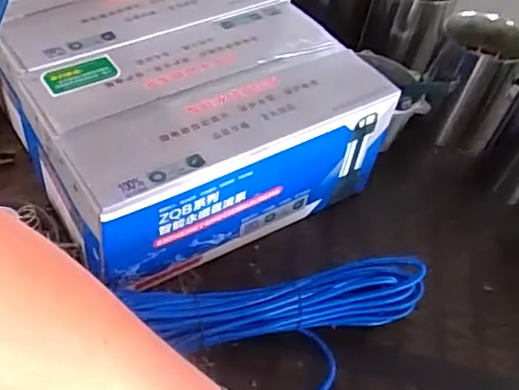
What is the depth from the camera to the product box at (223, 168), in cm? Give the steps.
Edge pixels: (73, 214), (399, 94)
True size across the line of sight ≈ 42.6 cm
Apparent size = √((399 − 73)² + (214 − 94)²) = 347 px
Focal length ≈ 580 px
Depth = focal length × true size ÷ apparent size = 580 × 42.6 ÷ 347 = 71.2 cm
